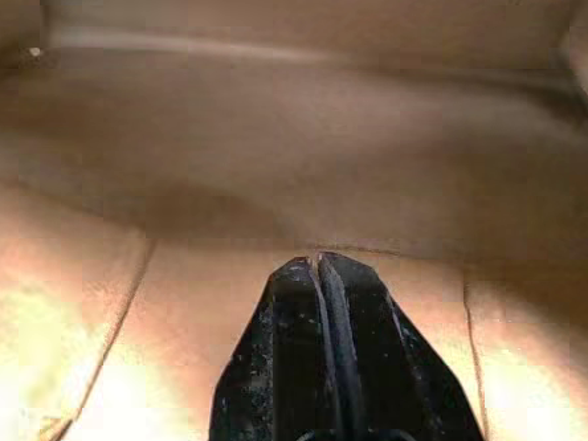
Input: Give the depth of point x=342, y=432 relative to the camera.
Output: 6.2 cm.
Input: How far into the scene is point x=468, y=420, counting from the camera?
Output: 6.4 cm.
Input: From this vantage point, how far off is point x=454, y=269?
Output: 17.7 cm.
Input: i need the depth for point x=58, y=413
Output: 11.7 cm.
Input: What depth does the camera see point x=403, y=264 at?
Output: 17.8 cm.
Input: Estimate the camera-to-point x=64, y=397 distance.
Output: 12.0 cm.
